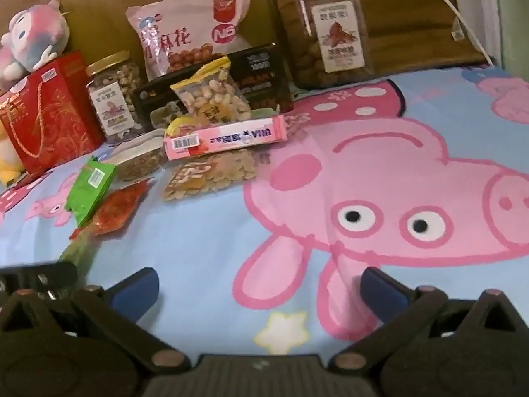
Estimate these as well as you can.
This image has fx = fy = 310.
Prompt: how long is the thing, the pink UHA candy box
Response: 11.4 cm

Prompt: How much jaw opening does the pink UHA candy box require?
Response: 2.3 cm

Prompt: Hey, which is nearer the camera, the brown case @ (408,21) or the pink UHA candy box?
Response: The pink UHA candy box

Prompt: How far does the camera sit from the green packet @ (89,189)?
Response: 27.1 cm

